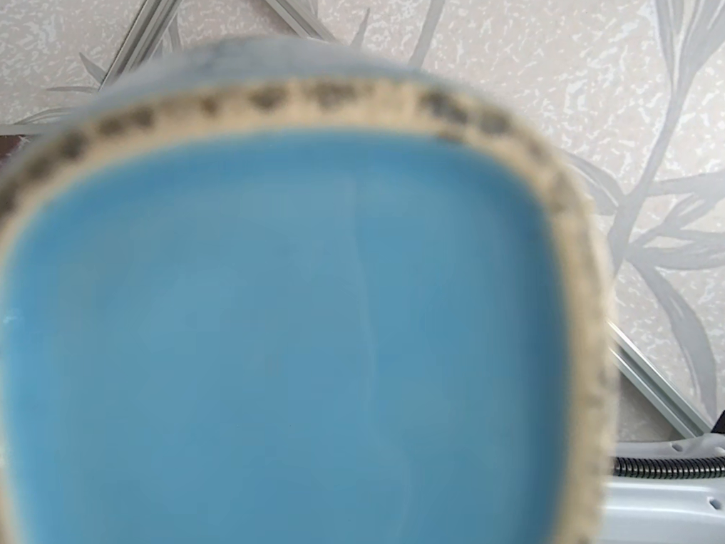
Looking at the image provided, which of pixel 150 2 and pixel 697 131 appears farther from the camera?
pixel 150 2

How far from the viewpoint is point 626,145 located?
0.609 metres

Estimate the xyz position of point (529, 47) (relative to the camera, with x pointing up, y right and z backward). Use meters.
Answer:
(0.256, 0.197, -0.604)

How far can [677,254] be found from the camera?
0.627 metres

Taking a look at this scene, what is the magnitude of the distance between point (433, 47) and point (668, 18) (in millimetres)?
247

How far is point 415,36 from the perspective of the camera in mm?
630

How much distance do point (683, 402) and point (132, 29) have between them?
889mm

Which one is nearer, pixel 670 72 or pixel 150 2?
pixel 670 72

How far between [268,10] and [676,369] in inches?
27.13

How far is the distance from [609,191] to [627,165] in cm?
3.2

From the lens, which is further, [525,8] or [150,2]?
[150,2]

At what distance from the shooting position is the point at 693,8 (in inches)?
22.01

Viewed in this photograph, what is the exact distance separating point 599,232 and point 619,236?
2.1 centimetres

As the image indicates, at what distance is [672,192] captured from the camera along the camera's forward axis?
2.007 ft

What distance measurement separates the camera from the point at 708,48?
567mm

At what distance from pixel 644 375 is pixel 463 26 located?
17.87 inches

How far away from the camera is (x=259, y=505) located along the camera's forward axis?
0.055 metres

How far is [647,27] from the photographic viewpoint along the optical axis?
0.573 metres

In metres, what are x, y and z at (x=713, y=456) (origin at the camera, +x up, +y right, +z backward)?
(-0.100, 0.202, -0.330)

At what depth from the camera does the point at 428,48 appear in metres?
0.630

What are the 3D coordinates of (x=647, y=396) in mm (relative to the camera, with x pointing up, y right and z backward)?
(-136, 334, -655)
